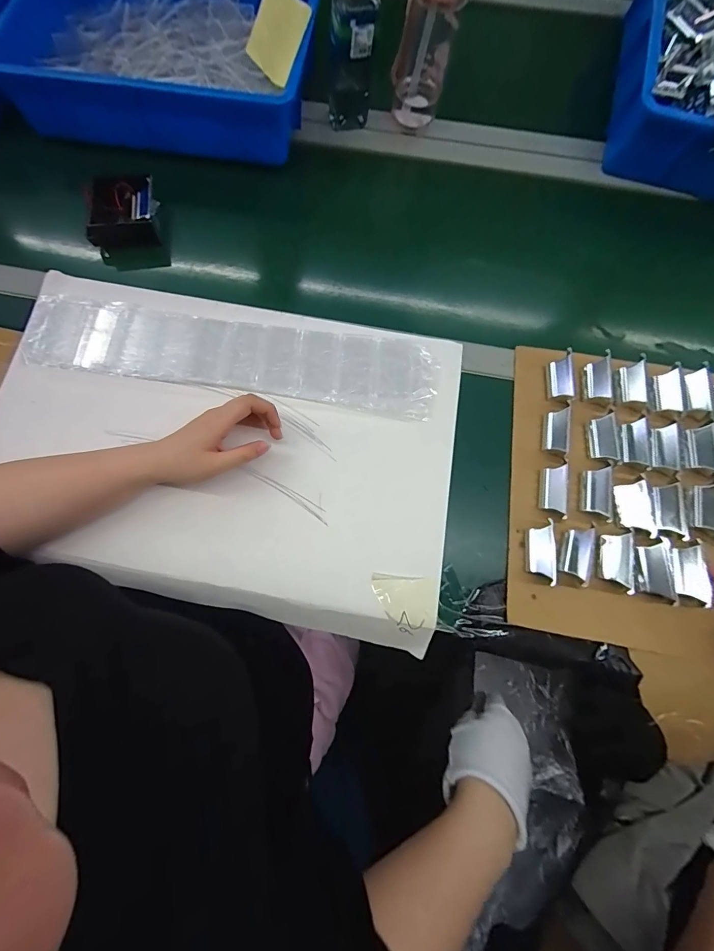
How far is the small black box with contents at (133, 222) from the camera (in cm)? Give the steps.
Edge pixels: (127, 175), (127, 269)
Real size ≈ 13.0 cm
Apparent size = 269 - 175 = 94 px
Focal length ≈ 370 px
Depth = focal length × real size / apparent size = 370 × 13.0 / 94 = 51.2 cm
